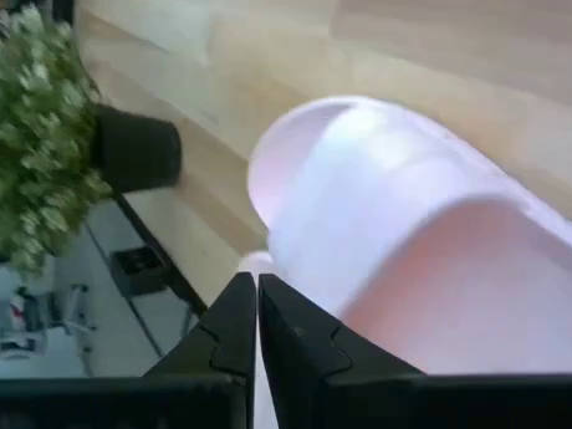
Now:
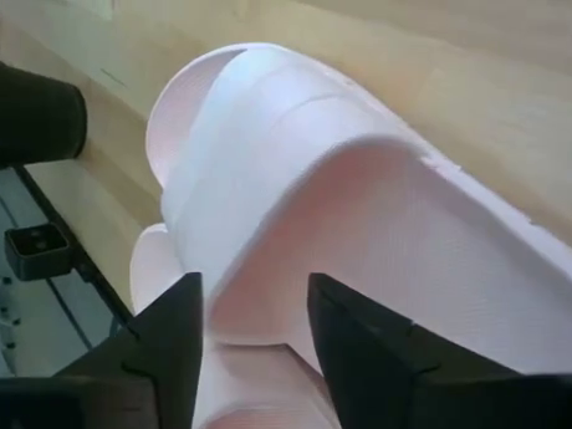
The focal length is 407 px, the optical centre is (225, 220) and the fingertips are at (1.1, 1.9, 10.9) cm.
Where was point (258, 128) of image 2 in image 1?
[367, 183]
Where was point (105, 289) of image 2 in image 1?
[198, 305]
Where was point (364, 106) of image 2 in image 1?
[466, 162]
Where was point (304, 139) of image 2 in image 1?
[412, 194]
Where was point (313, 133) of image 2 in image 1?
[422, 189]
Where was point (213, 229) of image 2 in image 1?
[326, 267]
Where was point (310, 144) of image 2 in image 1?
[419, 199]
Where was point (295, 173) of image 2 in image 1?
[405, 226]
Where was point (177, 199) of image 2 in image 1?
[285, 241]
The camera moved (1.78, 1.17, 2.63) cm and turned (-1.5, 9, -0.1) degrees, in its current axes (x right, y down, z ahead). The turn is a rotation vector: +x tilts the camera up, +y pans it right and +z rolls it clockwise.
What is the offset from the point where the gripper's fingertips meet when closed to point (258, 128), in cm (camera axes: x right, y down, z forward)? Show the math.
Match in image 1: (367, 183)
Lens distortion: small
Without the rotation = (367, 183) rotated by (1.5, -9, 0.1) degrees = (299, 174)
Parallax in y = 174 - 128 = 46 px
Pixels from centre = 174 - 220 = -46 px
Depth = (focal length * move down - pixels from centre * move ahead) / parallax = (407 * 1.17 - (-46) * 2.63) / 46 = (476.19 - (-120.98)) / 46 = 597.17 / 46 = 13.0 cm
Right of the camera = (x - centre x) * depth / focal length = (258 - 225) * 13.0 / 407 = 1.1 cm
Down from the camera = (y - centre y) * depth / focal length = (128 - 220) * 13.0 / 407 = -2.9 cm
From the fingertips = (right, down, depth) - fingertips = (1.1, -2.9, 13.0) - (1.1, 1.9, 10.9) = (0.0, -4.8, 2.1) cm
Would the fingertips close on that exact spot? no
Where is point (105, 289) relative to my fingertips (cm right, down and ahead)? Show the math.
Match in image 1: (198, 305)
Lens distortion: small
Without the rotation = (198, 305) rotated by (1.5, -9, 0.1) degrees = (133, 296)
Parallax in x = 133 - 105 = 28 px
Pixels from centre = 133 - 225 = -92 px
Depth = (focal length * move right - pixels from centre * move ahead) / parallax = (407 * 1.78 - (-92) * 2.63) / 28 = (724.46 - (-241.96)) / 28 = 966.42 / 28 = 34.5 cm
Right of the camera = (x - centre x) * depth / focal length = (105 - 225) * 34.5 / 407 = -10.2 cm
Down from the camera = (y - centre y) * depth / focal length = (289 - 220) * 34.5 / 407 = 5.8 cm
From the fingertips = (right, down, depth) - fingertips = (-10.2, 5.8, 34.5) - (1.1, 1.9, 10.9) = (-11.3, 3.9, 23.6) cm
Would the fingertips close on that exact spot? no
